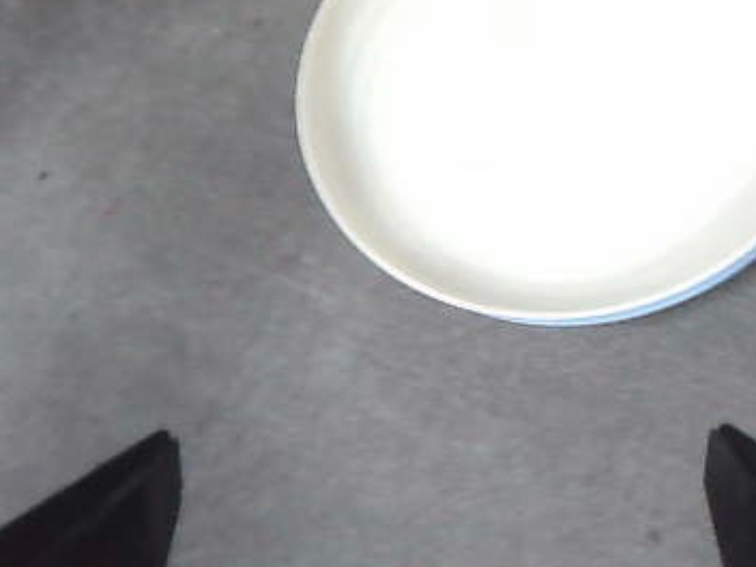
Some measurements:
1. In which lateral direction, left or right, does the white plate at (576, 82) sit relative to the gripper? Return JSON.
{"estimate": "right"}
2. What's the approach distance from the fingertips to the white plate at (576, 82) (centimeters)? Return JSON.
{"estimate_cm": 28.4}
